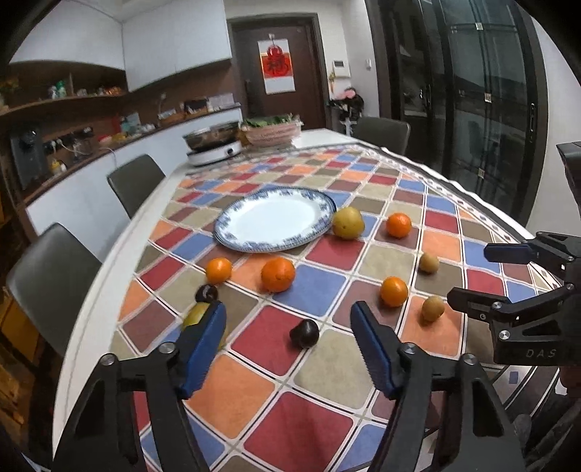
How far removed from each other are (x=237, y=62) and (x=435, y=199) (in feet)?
7.703

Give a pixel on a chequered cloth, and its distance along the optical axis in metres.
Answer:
(327, 363), 0.182 metres

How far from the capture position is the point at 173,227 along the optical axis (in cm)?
43.8

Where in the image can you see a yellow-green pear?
(194,316)

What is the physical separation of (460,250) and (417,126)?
85.02 inches

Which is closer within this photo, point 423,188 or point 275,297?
point 275,297

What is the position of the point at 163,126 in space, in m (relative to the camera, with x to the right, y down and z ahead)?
(-1.156, -1.126, 1.625)

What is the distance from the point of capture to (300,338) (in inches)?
7.48

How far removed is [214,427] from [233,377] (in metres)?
0.055

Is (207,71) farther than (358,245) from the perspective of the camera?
Yes

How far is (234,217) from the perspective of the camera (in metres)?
0.413

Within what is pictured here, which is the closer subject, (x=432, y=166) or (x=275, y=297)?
(x=275, y=297)

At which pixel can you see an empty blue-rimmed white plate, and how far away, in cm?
(276, 222), 38.8 cm

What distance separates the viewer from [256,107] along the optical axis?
2.101m

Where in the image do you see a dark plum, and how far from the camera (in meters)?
(304, 333), 0.191 meters

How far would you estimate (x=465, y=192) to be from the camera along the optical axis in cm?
41.1

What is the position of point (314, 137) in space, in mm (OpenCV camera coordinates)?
(132, -543, 1012)

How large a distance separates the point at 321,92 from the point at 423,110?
1.308m

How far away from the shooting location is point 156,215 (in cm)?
51.3

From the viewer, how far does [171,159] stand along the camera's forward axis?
1786 mm

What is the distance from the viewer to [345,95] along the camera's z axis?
1868mm
